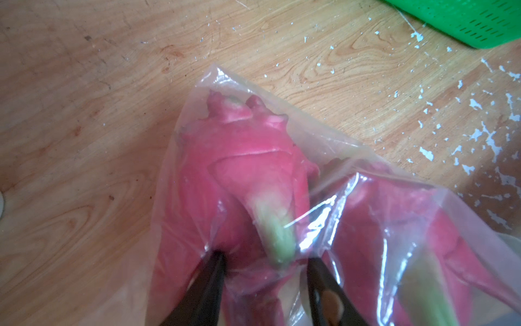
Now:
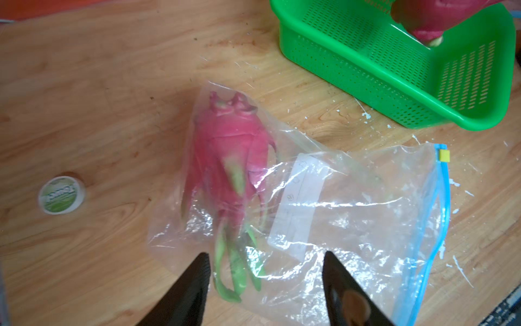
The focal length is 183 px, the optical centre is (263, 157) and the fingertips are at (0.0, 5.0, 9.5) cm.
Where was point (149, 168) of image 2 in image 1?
[101, 150]
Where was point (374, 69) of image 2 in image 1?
out of view
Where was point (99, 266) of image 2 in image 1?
[48, 308]
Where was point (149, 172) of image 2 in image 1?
[102, 157]
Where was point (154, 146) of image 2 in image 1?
[104, 116]
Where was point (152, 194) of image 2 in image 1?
[113, 189]
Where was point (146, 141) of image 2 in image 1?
[90, 109]
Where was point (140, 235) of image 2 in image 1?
[106, 252]
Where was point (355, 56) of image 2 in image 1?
out of view
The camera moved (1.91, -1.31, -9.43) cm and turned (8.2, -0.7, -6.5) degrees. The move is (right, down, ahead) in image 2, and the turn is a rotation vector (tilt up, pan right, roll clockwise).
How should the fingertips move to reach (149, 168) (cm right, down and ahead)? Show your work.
In image 1: (101, 150)
Lens distortion: small
With the camera's turn undone = (101, 150) rotated by (-8.2, 0.7, 6.5) degrees = (106, 158)
Parallax in x = 106 - 149 = -43 px
Pixels from centre = 106 - 263 = -157 px
Depth = (focal length × move right - pixels from centre × move ahead) / parallax = (183 × 1.91 - (-157) × (-9.43)) / (-43) = (349.53 - 1480.51) / (-43) = -1130.98 / (-43) = 26.3 cm
Right of the camera ≈ -16.5 cm
Down from the camera ≈ 1.4 cm
Offset = (right, down, depth) - fingertips = (-16.5, 1.4, 26.3) - (0.0, 5.0, 9.5) = (-16.5, -3.6, 16.8) cm
Would the fingertips close on that exact spot? no
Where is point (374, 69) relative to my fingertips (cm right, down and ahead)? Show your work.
In image 1: out of view, so can't triangulate
Depth by eye ≈ 24.3 cm
Right of the camera ≈ 14.8 cm
Down from the camera ≈ -11.0 cm
Offset = (right, down, depth) - fingertips = (14.8, -11.0, 24.3) - (0.0, 5.0, 9.5) = (14.8, -16.0, 14.8) cm
Would the fingertips close on that exact spot? no
